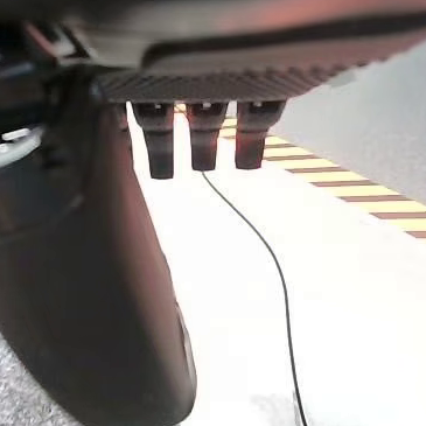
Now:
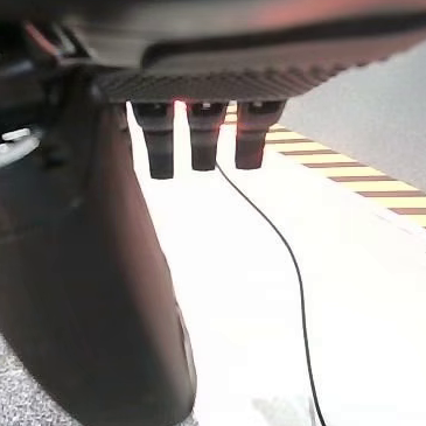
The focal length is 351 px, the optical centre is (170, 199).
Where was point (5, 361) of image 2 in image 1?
out of view
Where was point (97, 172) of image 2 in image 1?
on the gripper
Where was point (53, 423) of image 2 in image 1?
out of view
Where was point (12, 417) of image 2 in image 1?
out of view
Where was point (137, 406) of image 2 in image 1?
on the gripper
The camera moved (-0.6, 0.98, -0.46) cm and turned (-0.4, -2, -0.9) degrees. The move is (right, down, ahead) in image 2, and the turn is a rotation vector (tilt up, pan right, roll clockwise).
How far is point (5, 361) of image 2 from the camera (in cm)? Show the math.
Match in image 1: out of view, so can't triangulate
Depth by eye: about 50.2 cm
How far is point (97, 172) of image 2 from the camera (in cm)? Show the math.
Match in image 1: it moves with the camera, so can't triangulate
Depth by eye: about 5.9 cm
